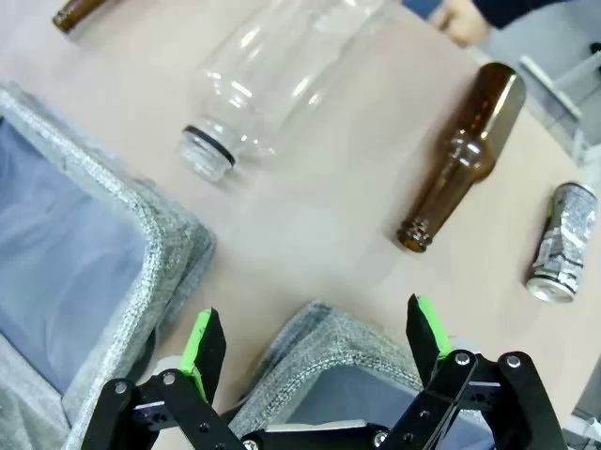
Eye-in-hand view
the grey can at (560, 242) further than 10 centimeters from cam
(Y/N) Y
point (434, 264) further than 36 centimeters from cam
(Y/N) N
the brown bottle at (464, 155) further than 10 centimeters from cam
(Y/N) Y
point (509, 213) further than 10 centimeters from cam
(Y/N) Y
